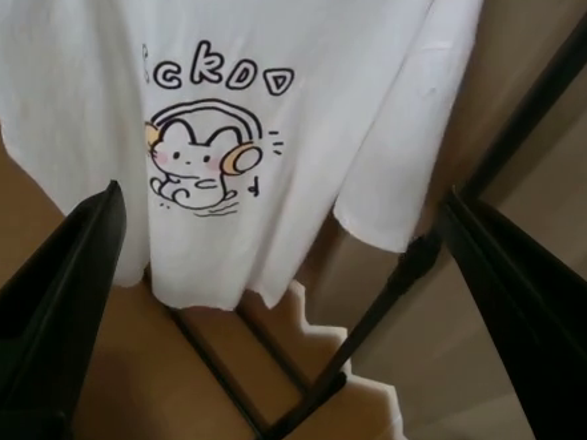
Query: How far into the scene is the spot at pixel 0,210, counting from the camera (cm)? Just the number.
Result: 122.1
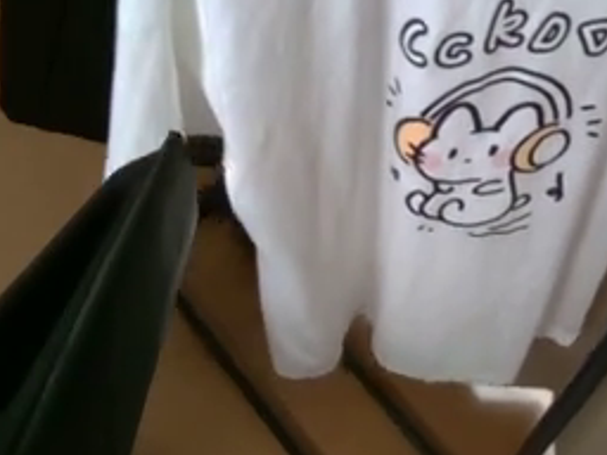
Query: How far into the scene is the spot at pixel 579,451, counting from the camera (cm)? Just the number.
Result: 107.1
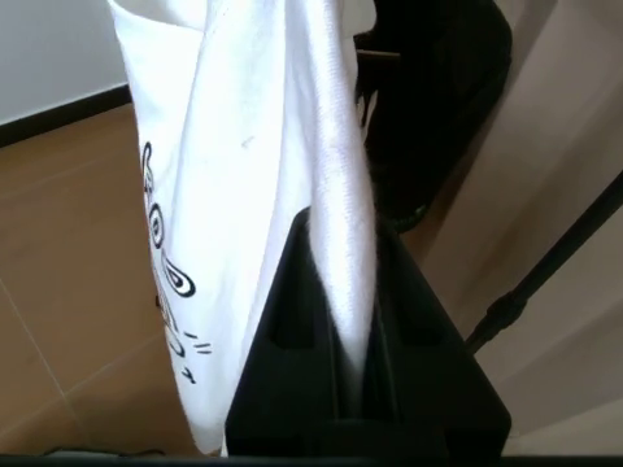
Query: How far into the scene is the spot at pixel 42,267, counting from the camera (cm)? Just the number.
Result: 129.1
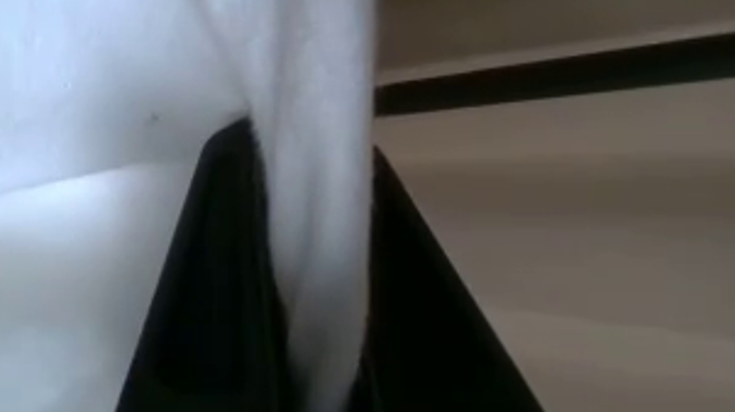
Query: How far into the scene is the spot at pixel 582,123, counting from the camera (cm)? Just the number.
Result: 62.3
